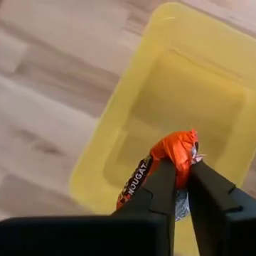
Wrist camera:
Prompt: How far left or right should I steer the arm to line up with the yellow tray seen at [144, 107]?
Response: It's 3.1 cm left.

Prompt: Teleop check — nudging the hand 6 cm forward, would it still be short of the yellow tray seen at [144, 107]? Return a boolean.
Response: true

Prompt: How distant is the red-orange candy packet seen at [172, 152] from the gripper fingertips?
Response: Around 1.2 cm, I'd say.

